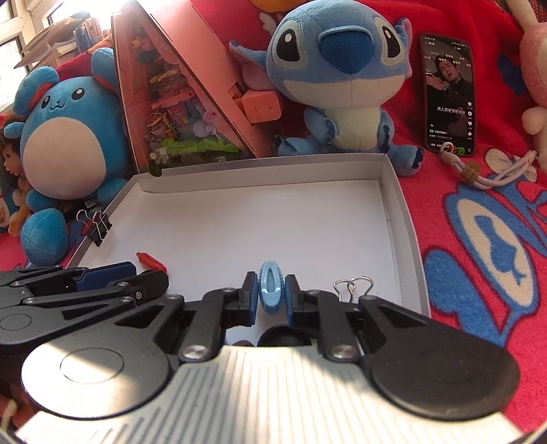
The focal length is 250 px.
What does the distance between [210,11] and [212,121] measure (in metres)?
0.171

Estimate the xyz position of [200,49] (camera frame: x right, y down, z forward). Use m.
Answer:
(-0.074, -0.178, 0.221)

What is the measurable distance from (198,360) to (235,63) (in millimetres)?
315

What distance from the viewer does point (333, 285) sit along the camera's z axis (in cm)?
17.4

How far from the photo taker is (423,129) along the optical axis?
0.274 m

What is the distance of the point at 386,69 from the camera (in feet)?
0.610

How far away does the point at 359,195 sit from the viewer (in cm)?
22.9

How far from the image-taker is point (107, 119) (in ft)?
0.847

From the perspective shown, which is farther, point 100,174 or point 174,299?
point 100,174

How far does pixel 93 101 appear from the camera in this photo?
24.2 cm

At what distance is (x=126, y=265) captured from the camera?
185mm

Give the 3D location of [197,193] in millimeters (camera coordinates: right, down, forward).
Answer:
(-84, -28, 285)

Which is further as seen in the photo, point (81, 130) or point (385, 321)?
point (81, 130)

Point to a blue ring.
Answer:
(271,290)

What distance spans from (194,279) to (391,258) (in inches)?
6.26

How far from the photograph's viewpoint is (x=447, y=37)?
0.684ft

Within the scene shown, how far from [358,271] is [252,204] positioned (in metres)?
0.123

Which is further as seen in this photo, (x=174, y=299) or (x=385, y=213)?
(x=385, y=213)
